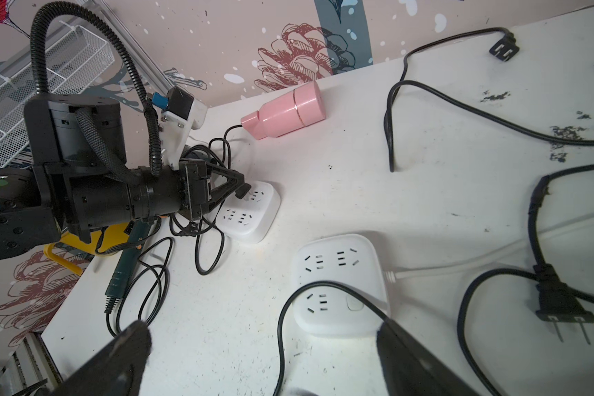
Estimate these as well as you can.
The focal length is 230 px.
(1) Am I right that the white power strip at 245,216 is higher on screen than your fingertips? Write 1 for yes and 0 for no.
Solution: 1
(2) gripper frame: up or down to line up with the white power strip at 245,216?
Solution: down
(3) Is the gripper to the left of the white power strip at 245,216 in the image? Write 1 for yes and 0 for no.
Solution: 0
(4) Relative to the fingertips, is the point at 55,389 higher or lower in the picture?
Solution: lower
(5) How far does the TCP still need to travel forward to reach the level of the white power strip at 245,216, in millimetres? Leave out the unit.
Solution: 257
